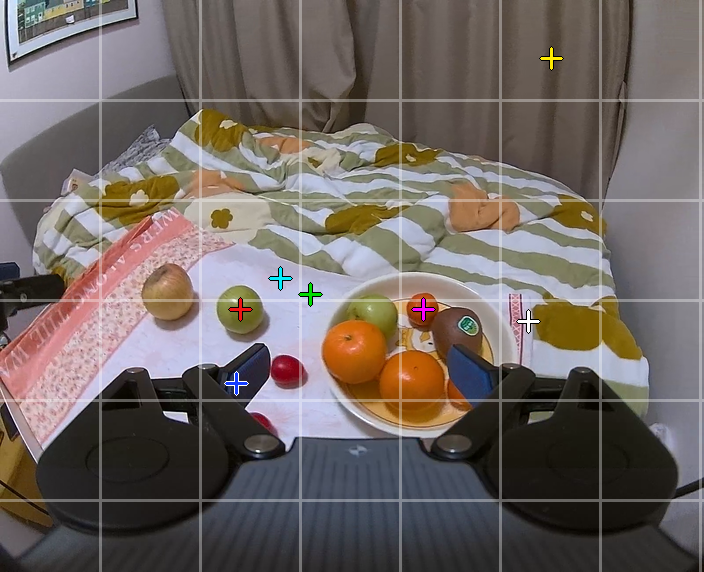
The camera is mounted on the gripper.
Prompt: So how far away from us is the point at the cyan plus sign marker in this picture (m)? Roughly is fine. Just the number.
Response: 0.44

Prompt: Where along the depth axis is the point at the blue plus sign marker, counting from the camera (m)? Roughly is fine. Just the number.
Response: 0.10

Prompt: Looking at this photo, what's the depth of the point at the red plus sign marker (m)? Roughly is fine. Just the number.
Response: 0.34

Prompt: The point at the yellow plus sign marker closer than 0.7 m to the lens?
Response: no

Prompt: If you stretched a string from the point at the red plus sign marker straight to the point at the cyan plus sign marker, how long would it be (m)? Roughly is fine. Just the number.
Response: 0.11

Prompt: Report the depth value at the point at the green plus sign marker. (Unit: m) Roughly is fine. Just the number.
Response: 0.41

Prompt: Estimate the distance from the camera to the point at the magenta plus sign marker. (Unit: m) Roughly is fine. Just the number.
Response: 0.35

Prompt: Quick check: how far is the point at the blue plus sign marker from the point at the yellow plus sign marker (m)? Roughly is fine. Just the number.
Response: 1.40

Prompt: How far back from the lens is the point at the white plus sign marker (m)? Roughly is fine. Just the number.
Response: 0.36

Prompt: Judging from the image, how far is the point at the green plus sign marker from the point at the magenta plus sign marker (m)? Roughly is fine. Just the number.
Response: 0.14

